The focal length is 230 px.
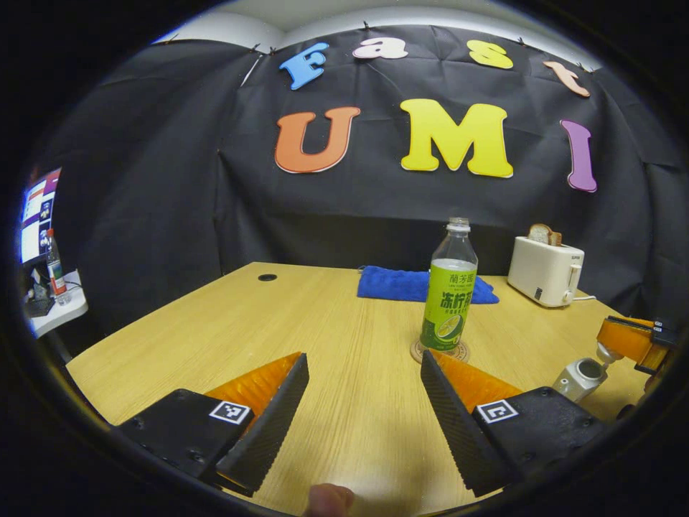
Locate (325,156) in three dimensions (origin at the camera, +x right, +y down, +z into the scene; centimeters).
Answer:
(-6.3, -34.8, 61.9)

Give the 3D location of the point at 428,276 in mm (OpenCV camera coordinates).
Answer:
(214, 51, 552)

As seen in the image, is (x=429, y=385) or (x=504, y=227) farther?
(x=504, y=227)

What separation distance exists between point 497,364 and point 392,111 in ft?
2.433

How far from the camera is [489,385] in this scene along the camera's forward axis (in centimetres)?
8.2

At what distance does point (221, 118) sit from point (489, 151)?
905mm

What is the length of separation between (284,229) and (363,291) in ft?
1.157

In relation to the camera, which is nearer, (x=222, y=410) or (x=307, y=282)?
(x=222, y=410)

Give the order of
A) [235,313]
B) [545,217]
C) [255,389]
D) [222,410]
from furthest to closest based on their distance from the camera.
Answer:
[545,217] > [235,313] > [255,389] > [222,410]

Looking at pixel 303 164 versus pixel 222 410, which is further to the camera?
pixel 303 164

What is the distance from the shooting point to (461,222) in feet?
0.756

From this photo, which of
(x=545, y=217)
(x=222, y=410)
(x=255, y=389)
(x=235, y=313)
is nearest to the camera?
(x=222, y=410)

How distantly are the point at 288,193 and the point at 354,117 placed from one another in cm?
34.3

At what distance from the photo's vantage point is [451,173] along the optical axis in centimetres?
53.0

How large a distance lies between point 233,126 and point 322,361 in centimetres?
87.4

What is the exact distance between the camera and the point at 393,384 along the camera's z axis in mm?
213

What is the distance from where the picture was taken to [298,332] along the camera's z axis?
0.326 metres

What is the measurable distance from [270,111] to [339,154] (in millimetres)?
370

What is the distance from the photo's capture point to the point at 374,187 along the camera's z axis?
594 mm

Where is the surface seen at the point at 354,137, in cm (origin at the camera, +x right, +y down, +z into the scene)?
(2.3, -40.7, 58.6)

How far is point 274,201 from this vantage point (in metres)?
0.668

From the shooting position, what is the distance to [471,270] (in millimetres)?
222

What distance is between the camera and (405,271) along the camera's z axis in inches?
23.35
